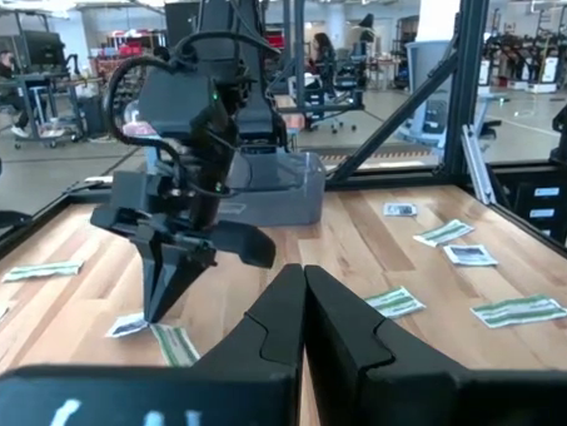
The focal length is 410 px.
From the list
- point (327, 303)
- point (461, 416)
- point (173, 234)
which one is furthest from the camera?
point (173, 234)

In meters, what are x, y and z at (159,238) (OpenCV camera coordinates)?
(-0.115, 0.024, 0.374)

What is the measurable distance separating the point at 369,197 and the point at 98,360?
1.713 ft

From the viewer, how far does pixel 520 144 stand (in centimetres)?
312.1

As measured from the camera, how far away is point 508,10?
13.583 feet

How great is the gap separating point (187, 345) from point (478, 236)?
1.394ft

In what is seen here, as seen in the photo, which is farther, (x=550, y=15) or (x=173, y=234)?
(x=550, y=15)

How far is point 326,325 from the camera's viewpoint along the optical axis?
0.078m

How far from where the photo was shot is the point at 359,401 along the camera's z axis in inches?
2.45

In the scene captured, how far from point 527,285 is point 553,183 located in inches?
17.90

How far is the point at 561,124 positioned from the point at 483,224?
1.120 ft

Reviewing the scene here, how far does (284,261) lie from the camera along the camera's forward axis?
0.521m

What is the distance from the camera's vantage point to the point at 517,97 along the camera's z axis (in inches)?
182.30

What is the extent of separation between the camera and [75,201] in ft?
2.487

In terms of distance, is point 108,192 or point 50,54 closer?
point 108,192

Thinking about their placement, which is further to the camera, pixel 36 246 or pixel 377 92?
pixel 377 92

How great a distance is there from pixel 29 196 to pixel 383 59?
11.181ft

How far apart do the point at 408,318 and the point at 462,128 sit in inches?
19.55

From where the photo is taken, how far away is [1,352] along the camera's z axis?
0.369m

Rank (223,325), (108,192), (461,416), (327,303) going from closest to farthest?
(461,416), (327,303), (223,325), (108,192)

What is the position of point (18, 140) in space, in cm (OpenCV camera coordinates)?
(-310.4, -84.2, 462.4)

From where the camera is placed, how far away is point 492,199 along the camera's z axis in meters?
0.693

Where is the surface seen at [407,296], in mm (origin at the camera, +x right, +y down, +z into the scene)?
(132, 89, 435)
